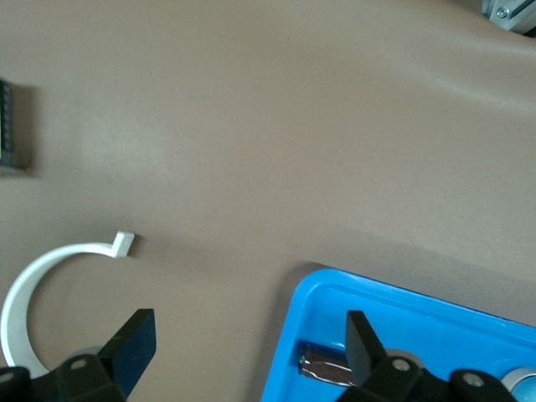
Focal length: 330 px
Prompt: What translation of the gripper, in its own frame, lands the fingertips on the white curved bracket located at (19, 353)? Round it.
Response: left: 24 cm / down: 10 cm / forward: 15 cm

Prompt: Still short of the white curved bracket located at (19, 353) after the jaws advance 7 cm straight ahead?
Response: yes

